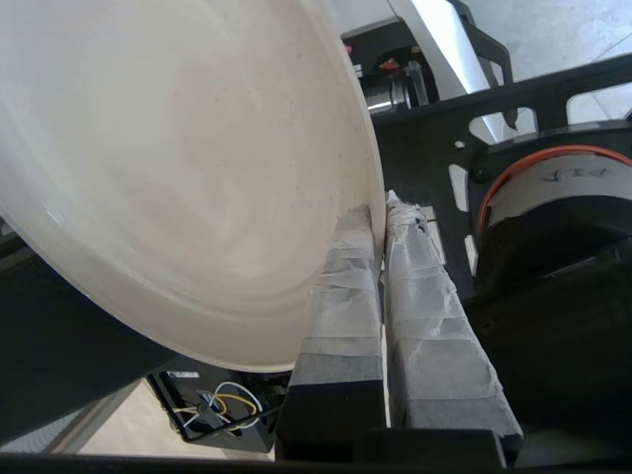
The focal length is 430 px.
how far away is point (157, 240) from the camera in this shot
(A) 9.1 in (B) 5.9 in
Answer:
A
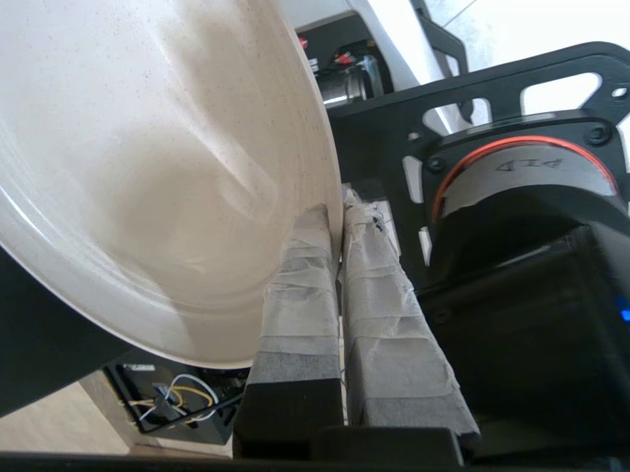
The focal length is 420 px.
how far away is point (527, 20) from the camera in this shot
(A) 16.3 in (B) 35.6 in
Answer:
B
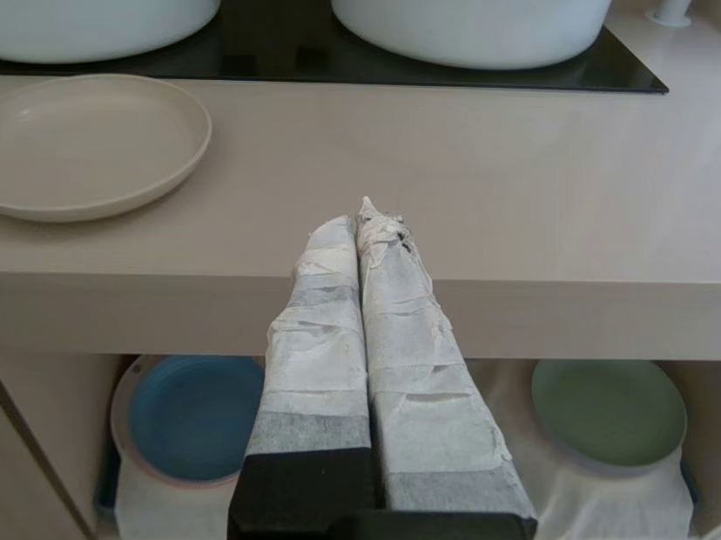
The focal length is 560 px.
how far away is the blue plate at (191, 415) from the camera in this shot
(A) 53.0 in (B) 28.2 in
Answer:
B
